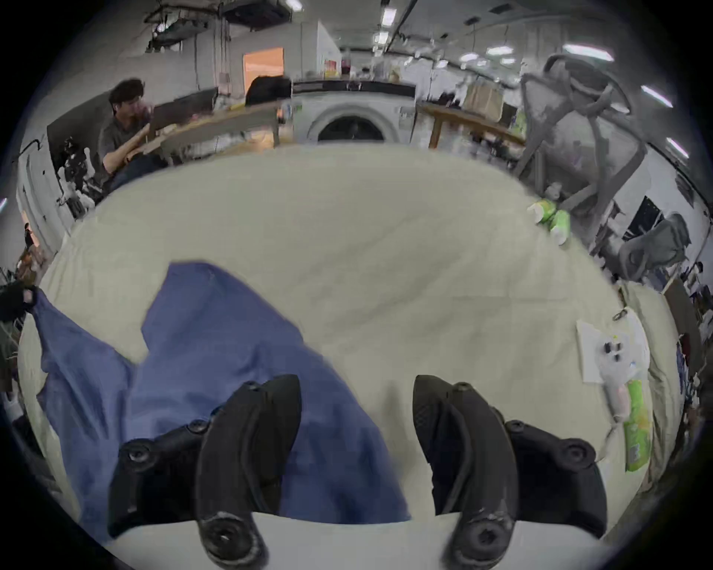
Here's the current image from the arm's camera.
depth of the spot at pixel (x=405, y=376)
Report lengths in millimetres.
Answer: In camera coordinates, the spot at pixel (x=405, y=376) has a depth of 142 millimetres.
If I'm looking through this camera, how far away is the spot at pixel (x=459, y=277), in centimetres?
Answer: The camera is separated from the spot at pixel (x=459, y=277) by 21 centimetres.
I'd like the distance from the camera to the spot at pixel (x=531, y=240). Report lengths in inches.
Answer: The spot at pixel (x=531, y=240) appears at a camera distance of 11 inches.
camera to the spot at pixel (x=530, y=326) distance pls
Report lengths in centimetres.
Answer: The range from the camera to the spot at pixel (x=530, y=326) is 17 centimetres.
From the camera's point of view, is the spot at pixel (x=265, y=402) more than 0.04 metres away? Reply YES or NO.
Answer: YES
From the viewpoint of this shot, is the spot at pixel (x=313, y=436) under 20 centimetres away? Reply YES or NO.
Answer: YES
